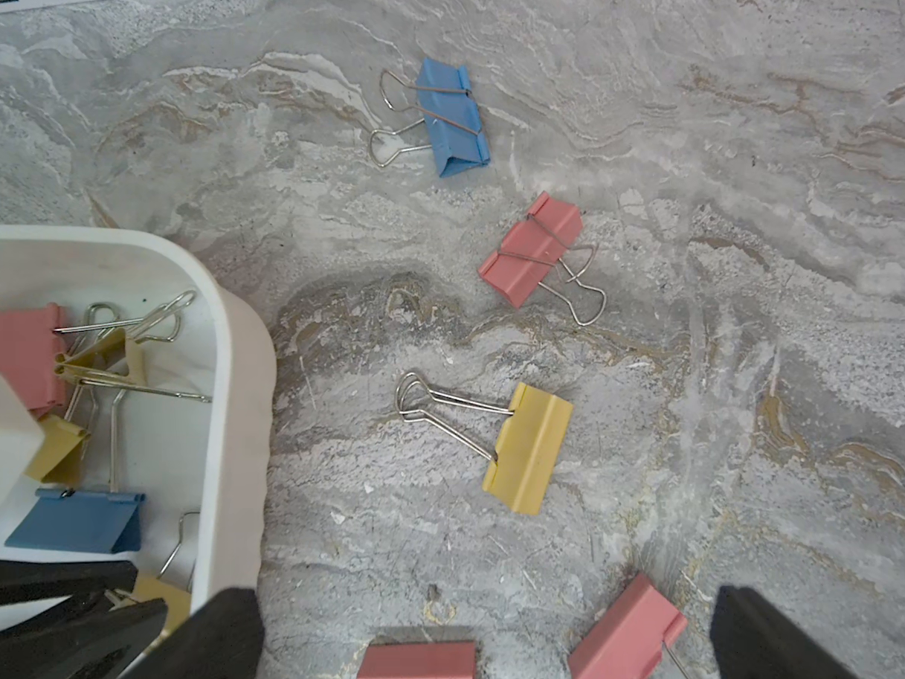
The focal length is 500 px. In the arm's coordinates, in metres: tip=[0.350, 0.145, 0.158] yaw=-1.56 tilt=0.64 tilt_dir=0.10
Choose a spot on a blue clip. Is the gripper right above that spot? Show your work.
Blue clip: at (75, 519)
Where the gripper would land: (510, 506)
Error right in the picture: about -0.201 m
Error up in the picture: about -0.011 m
Picture right, in the arm's axes = (cos(yaw), sin(yaw)) = (cos(-1.56), sin(-1.56)) = (0.011, -1.000)
Picture up, in the arm's axes = (-sin(yaw), cos(yaw)) = (1.000, 0.011)
Move = error right * picture right + error up * picture up = -0.201 * (0.011, -1.000) + (-0.011) * (1.000, 0.011) = (-0.013, 0.201) m
Target = tip + move = (0.350, 0.145) + (-0.013, 0.201) = (0.337, 0.346) m
Distance to move = sqrt((-0.013)^2 + 0.201^2) = 0.201 m
Lined up (within 0.02 m)? 0.201 >= 0.02, so no
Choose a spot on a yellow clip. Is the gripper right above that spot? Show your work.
Yellow clip: at (531, 433)
Where the gripper would land: (510, 506)
Error right in the picture: about 0.009 m
Error up in the picture: about 0.029 m
Picture right, in the arm's axes = (cos(yaw), sin(yaw)) = (cos(-1.56), sin(-1.56)) = (0.011, -1.000)
Picture up, in the arm's axes = (-sin(yaw), cos(yaw)) = (1.000, 0.011)
Move = error right * picture right + error up * picture up = 0.009 * (0.011, -1.000) + 0.029 * (1.000, 0.011) = (0.029, -0.009) m
Target = tip + move = (0.350, 0.145) + (0.029, -0.009) = (0.379, 0.136) m
Distance to move = sqrt(0.029^2 + (-0.009)^2) = 0.030 m
Lined up (within 0.02 m)? 0.030 >= 0.02, so no
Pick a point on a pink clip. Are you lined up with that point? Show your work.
Pink clip: at (25, 346)
Where the gripper would land: (510, 506)
Error right in the picture: about -0.228 m
Error up in the picture: about 0.063 m
Picture right, in the arm's axes = (cos(yaw), sin(yaw)) = (cos(-1.56), sin(-1.56)) = (0.011, -1.000)
Picture up, in the arm's axes = (-sin(yaw), cos(yaw)) = (1.000, 0.011)
Move = error right * picture right + error up * picture up = -0.228 * (0.011, -1.000) + 0.063 * (1.000, 0.011) = (0.060, 0.229) m
Target = tip + move = (0.350, 0.145) + (0.060, 0.229) = (0.410, 0.374) m
Distance to move = sqrt(0.060^2 + 0.229^2) = 0.237 m
Lined up (within 0.02 m)? 0.237 >= 0.02, so no
